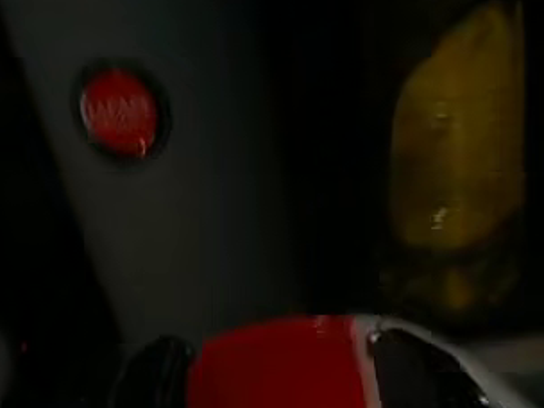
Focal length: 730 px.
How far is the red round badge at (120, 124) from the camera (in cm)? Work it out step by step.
Physical size: about 4.1 cm
Edge pixels: (120, 67), (120, 156)
Size in the image = 156 - 67 = 89 px
Distance = focal length * physical size / size in the image = 730 * 4.1 / 89 = 33.6 cm
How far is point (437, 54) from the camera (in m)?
0.392
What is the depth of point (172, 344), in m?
0.106
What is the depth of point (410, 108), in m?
0.408
